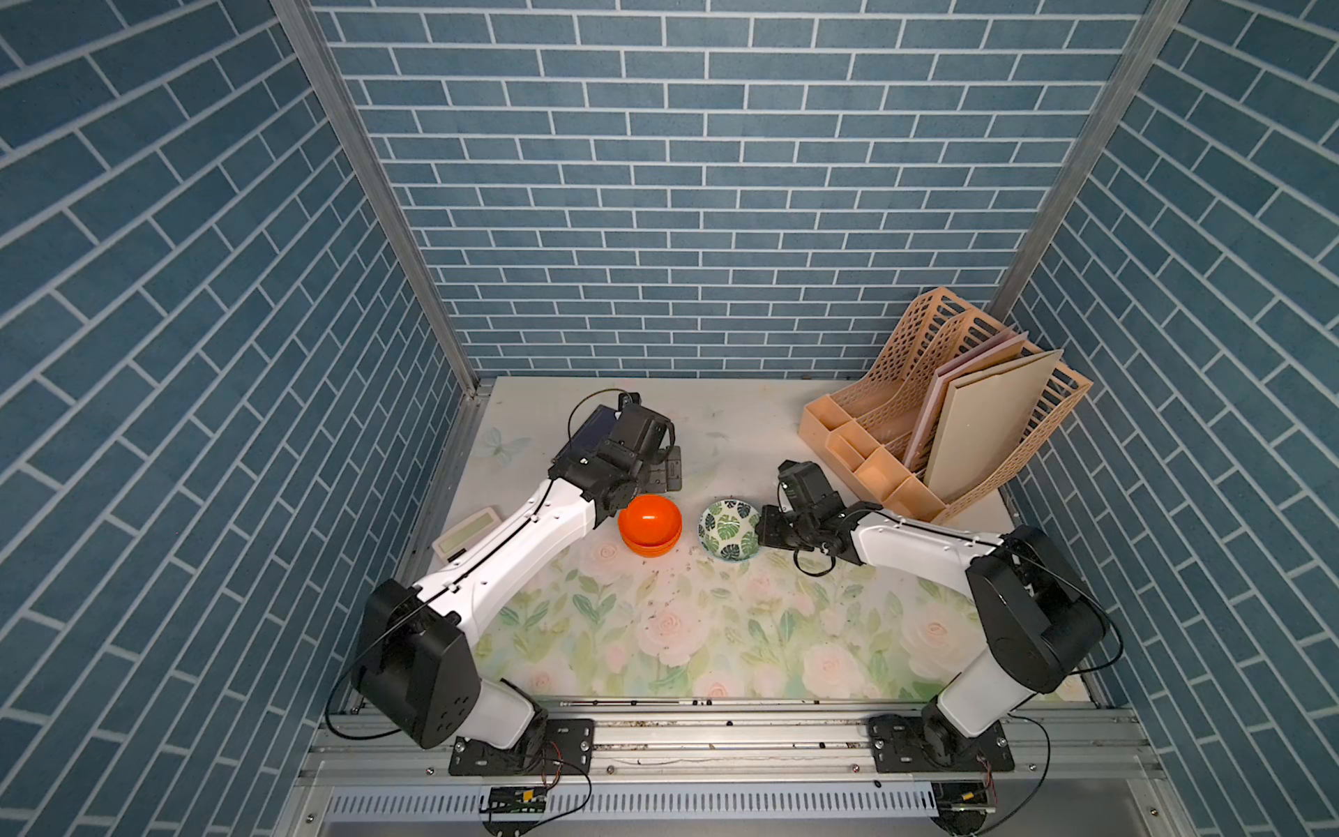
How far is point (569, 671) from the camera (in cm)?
82.3
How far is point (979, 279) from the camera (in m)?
1.064
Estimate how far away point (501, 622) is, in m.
0.874
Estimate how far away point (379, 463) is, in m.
0.919
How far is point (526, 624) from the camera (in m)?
0.870
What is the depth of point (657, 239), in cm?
98.7
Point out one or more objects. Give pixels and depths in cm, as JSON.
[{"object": "pink folder behind", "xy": [918, 450], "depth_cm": 94.0}, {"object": "beige folder front", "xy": [986, 413], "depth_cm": 96.5}]
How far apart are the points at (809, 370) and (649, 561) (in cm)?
61.6
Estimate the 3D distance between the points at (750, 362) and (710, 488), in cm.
35.2
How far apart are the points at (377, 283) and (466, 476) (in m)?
0.400
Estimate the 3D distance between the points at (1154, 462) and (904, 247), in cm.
54.3
